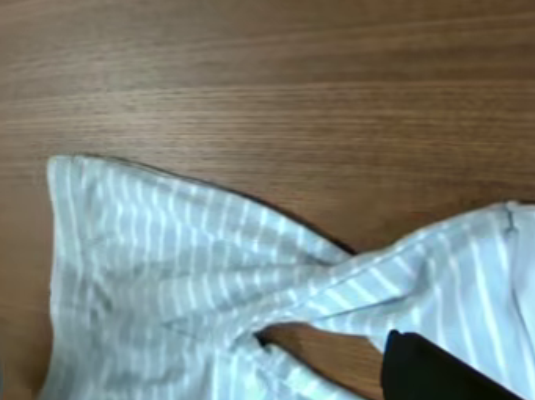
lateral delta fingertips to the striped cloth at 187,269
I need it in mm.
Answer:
left by 9 millimeters
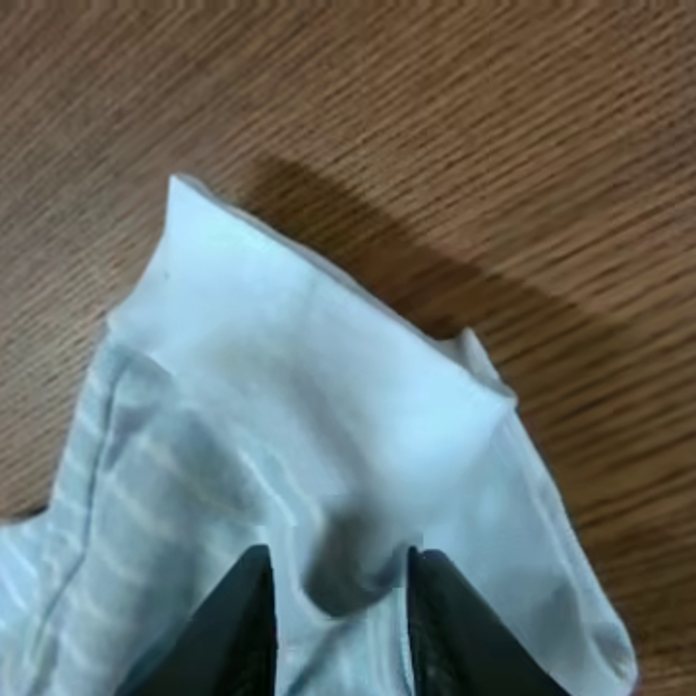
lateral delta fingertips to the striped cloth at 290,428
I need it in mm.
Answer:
left by 13 millimeters
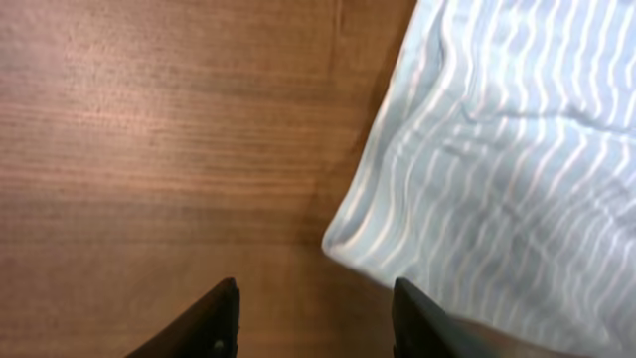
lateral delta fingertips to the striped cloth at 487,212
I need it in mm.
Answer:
right by 87 millimeters
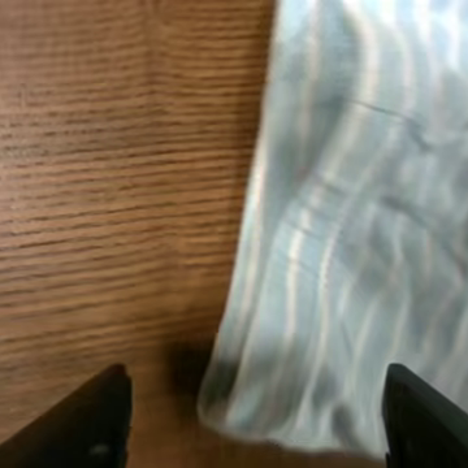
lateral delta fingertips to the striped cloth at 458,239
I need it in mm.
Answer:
right by 61 millimeters
